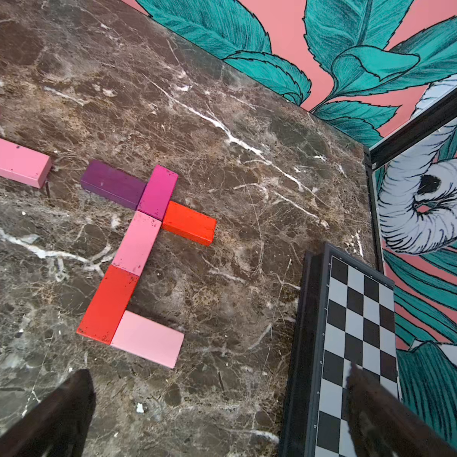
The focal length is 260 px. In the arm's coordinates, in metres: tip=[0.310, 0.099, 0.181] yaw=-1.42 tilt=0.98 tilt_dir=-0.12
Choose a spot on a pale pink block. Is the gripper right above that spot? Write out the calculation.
Pale pink block: at (146, 338)
Spot straight below the gripper: (149, 374)
Gap right in the image ≈ -0.008 m
Gap up in the image ≈ 0.028 m
Image right, in the arm's axes = (cos(yaw), sin(yaw)) = (cos(-1.42), sin(-1.42)) = (0.150, -0.989)
Image up, in the arm's axes = (-sin(yaw), cos(yaw)) = (0.989, 0.150)
Move = gap right × image right + gap up × image up = -0.008 × (0.150, -0.989) + 0.028 × (0.989, 0.150) = (0.026, 0.012) m
New position = tip + move = (0.310, 0.099) + (0.026, 0.012) = (0.336, 0.111) m
Distance to move = √(0.026² + 0.012²) = 0.029 m
Lined up (within 0.02 m)? 0.029 ≥ 0.02, so no
